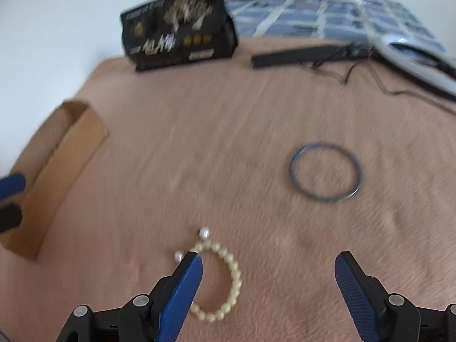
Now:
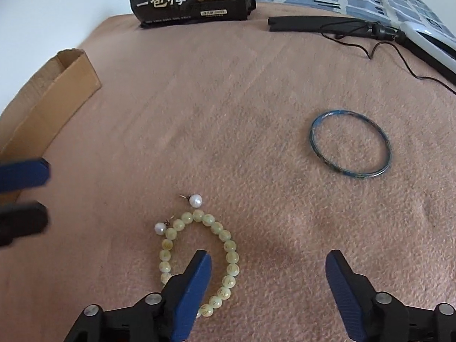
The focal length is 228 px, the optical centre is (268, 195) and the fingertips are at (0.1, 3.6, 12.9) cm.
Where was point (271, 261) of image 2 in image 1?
[266, 274]
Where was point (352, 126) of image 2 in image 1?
[326, 157]
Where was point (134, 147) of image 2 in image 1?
[149, 191]
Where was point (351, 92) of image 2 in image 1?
[326, 123]
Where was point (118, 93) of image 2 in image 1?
[126, 141]
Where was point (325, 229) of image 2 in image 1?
[306, 246]
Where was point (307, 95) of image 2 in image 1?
[287, 133]
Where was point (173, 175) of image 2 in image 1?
[184, 213]
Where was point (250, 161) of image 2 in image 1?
[244, 197]
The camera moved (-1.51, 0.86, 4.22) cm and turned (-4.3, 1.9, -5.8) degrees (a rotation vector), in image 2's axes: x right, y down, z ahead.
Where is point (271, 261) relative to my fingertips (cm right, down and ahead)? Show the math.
Match in image 1: (266, 274)
Lens distortion: too large to triangulate
Depth ≈ 13.1 cm
Right of the camera ≈ 0.2 cm
Down from the camera ≈ 4.0 cm
Offset = (right, down, depth) − fingertips = (0.2, 4.0, 13.1) − (0.1, 3.6, 12.9) = (0.1, 0.4, 0.2) cm
Between the fingers? yes
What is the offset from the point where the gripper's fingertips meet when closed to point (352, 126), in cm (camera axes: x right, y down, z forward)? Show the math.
Match in image 1: (326, 157)
Lens distortion: too large to triangulate
Depth ≈ 17.8 cm
Right of the camera ≈ 7.2 cm
Down from the camera ≈ -5.8 cm
Offset = (right, down, depth) − fingertips = (7.2, -5.8, 17.8) − (0.1, 3.6, 12.9) = (7.1, -9.4, 4.9) cm
Between the fingers? no
